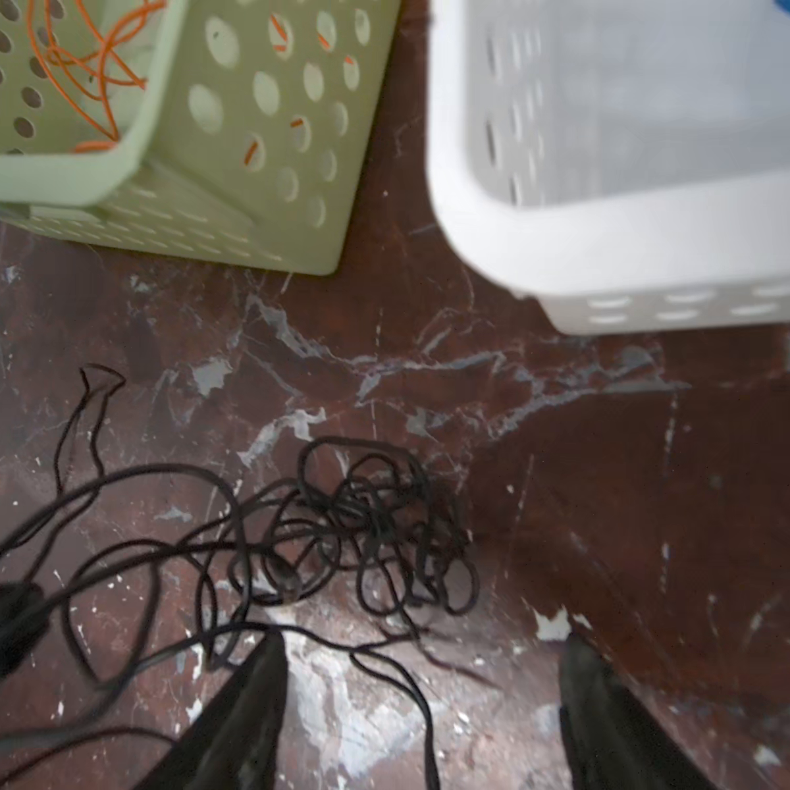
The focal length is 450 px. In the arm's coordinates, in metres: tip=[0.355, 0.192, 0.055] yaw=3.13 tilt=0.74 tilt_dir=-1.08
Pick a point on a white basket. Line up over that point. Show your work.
White basket: pixel (642, 133)
Going straight down, the gripper lands at: (473, 598)
Gap right in the picture ≈ 0.056 m
Gap up in the picture ≈ 0.126 m
Picture right, in the arm's axes = (cos(yaw), sin(yaw)) = (cos(3.13), sin(3.13)) = (-1.000, 0.012)
Picture up, in the arm's axes = (-sin(yaw), cos(yaw)) = (-0.012, -1.000)
Move = gap right × picture right + gap up × picture up = 0.056 × (-1.000, 0.012) + 0.126 × (-0.012, -1.000) = (-0.058, -0.125) m
Target = tip + move = (0.355, 0.192) + (-0.058, -0.125) = (0.297, 0.067) m
Length of the move = √((-0.058)² + (-0.125)²) = 0.138 m
Already lined up (within 0.02 m)? 0.138 ≥ 0.02, so no
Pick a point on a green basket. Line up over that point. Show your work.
Green basket: pixel (225, 179)
Going straight down, the gripper lands at: (473, 598)
Gap right in the picture ≈ -0.042 m
Gap up in the picture ≈ 0.104 m
Picture right, in the arm's axes = (cos(yaw), sin(yaw)) = (cos(3.13), sin(3.13)) = (-1.000, 0.012)
Picture up, in the arm's axes = (-sin(yaw), cos(yaw)) = (-0.012, -1.000)
Move = gap right × picture right + gap up × picture up = -0.042 × (-1.000, 0.012) + 0.104 × (-0.012, -1.000) = (0.041, -0.105) m
Target = tip + move = (0.355, 0.192) + (0.041, -0.105) = (0.396, 0.087) m
Length of the move = √(0.041² + (-0.105)²) = 0.113 m
Already lined up (within 0.02 m)? 0.113 ≥ 0.02, so no
